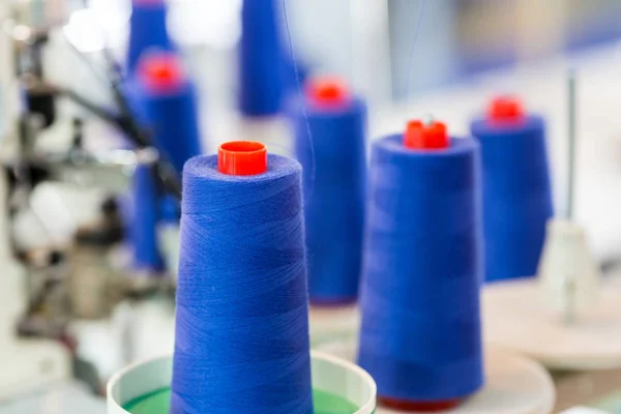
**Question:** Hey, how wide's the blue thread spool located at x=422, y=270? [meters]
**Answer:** Just about 0.067 meters.

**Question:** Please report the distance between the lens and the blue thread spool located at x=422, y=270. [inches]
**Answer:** It's about 36.3 inches away.

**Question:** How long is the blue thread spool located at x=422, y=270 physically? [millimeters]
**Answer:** Approximately 163 millimeters.

